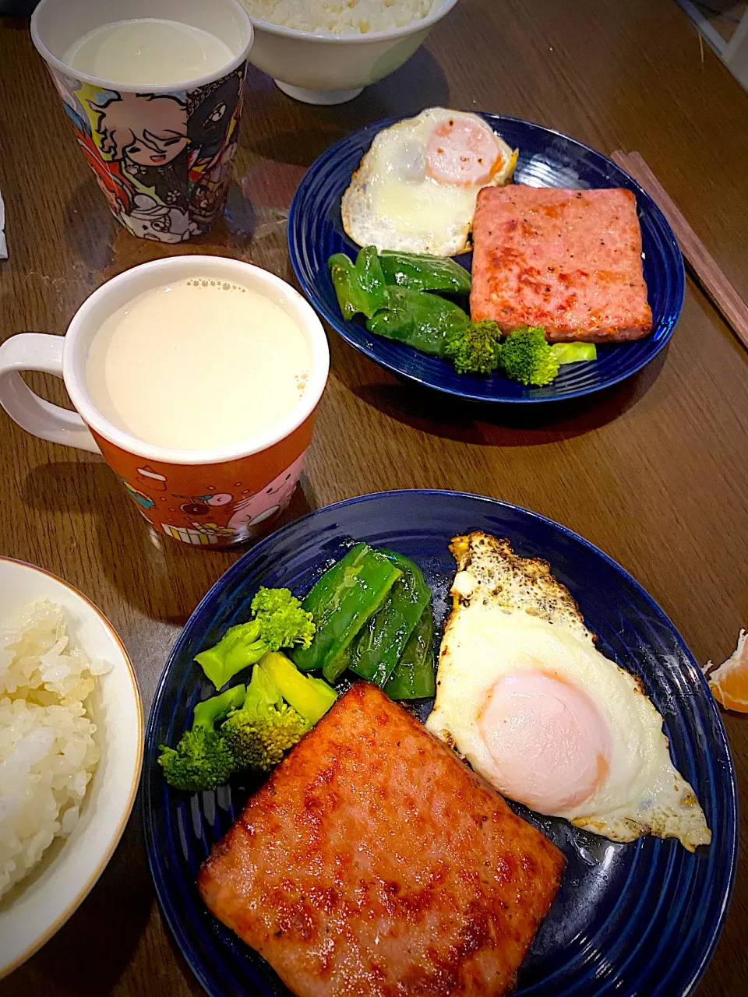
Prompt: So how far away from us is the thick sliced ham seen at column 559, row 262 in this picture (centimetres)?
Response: Approx. 48.9 centimeters.

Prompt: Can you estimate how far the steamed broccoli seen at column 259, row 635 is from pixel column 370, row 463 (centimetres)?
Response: Approx. 11.5 centimeters.

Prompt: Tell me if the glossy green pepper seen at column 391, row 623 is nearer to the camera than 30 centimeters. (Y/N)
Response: N.

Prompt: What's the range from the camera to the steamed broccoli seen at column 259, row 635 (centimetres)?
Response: Approx. 36.0 centimeters.

